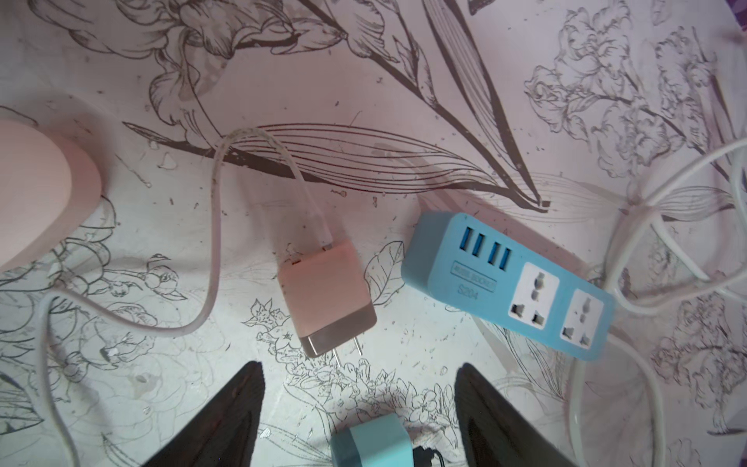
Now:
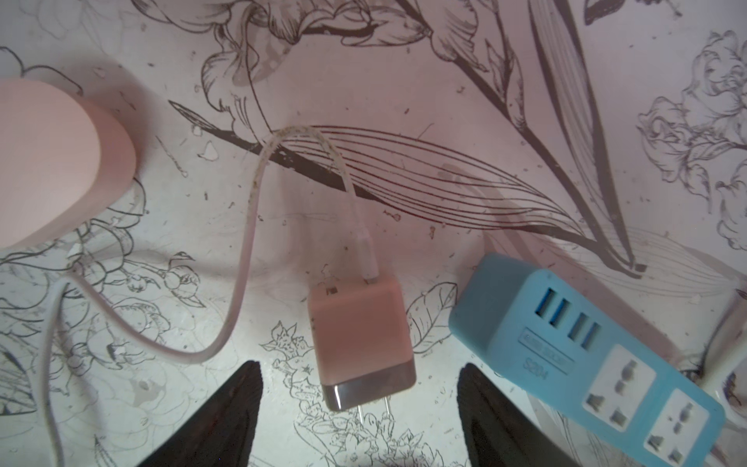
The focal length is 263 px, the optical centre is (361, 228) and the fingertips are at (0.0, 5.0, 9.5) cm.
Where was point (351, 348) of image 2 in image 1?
[319, 303]
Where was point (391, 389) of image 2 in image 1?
[359, 330]
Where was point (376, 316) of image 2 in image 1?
[335, 273]
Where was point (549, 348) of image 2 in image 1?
[475, 274]
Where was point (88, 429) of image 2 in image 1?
[95, 428]
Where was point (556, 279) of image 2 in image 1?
[471, 219]
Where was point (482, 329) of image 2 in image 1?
[423, 270]
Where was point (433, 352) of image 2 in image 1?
[393, 301]
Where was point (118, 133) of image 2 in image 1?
[81, 156]
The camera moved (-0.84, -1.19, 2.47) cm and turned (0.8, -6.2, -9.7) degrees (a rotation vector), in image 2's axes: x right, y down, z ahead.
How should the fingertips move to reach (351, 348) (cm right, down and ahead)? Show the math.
Same point in image 1: (319, 303)
Lens distortion: small
Corrected for the turn = (319, 303) rotated by (-0.8, 6.2, 9.7) degrees = (335, 300)
Parallax in y = 300 − 348 = -48 px
Pixels from centre = 300 − 228 = 72 px
Depth = (focal length × move down − pixels from centre × move ahead) / parallax = (263 × (-1.19) − 72 × 2.47) / (-48) = (-312.97 − 177.84) / (-48) = -490.81 / (-48) = 10.2 cm
Right of the camera ≈ -0.4 cm
Down from the camera ≈ 4.4 cm
From the fingertips = (right, down, depth) − fingertips = (-0.4, 4.4, 10.2) − (0.0, 5.0, 9.5) = (-0.4, -0.6, 0.7) cm
Between the fingers? maybe
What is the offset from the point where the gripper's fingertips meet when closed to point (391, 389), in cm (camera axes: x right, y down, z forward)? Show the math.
Same point in image 1: (359, 330)
Lens distortion: small
Corrected for the turn = (359, 330) rotated by (-0.8, 6.2, 9.7) degrees = (370, 335)
Parallax in y = 335 − 389 = -54 px
Pixels from centre = 335 − 228 = 107 px
Depth = (focal length × move down − pixels from centre × move ahead) / parallax = (263 × (-1.19) − 107 × 2.47) / (-54) = (-312.97 − 264.29) / (-54) = -577.26 / (-54) = 10.7 cm
Right of the camera ≈ 1.3 cm
Down from the camera ≈ 6.1 cm
From the fingertips = (right, down, depth) − fingertips = (1.3, 6.1, 10.7) − (0.0, 5.0, 9.5) = (1.3, 1.1, 1.2) cm
Between the fingers? maybe
